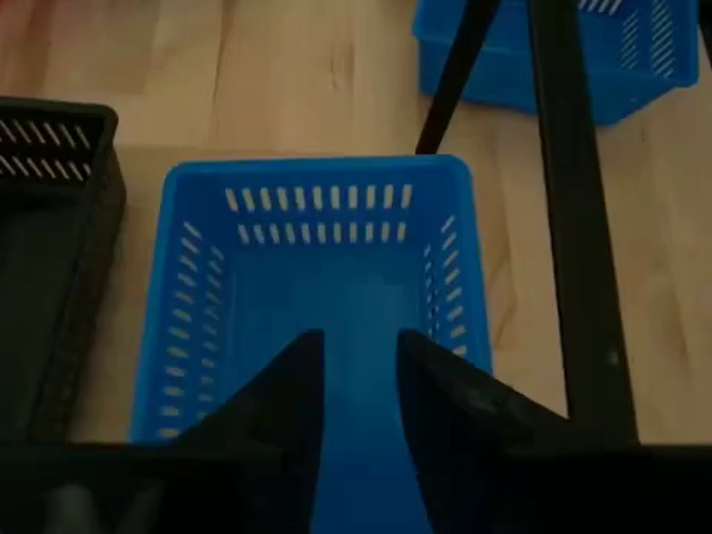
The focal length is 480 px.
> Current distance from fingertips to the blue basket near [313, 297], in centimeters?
I'd put it at 12.8 cm.
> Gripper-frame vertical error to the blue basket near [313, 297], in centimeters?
Move 3.7 cm down.
